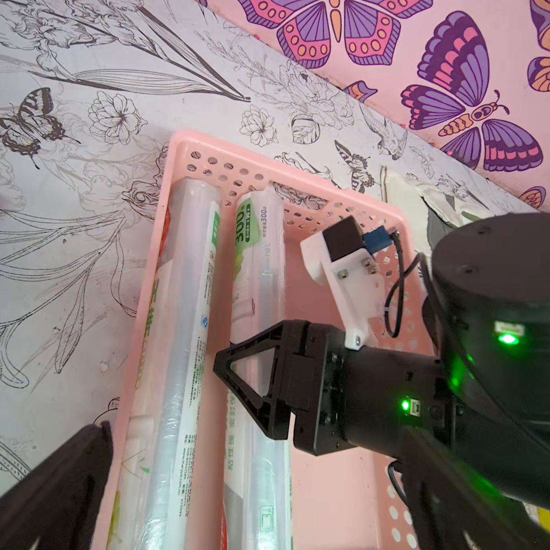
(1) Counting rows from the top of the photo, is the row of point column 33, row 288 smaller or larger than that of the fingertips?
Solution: smaller
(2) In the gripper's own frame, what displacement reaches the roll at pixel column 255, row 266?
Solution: 0.001 m to the left, 0.026 m down, 0.167 m forward
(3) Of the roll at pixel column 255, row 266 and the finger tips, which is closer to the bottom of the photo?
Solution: the finger tips
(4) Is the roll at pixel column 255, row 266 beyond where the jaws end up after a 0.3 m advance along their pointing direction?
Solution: no
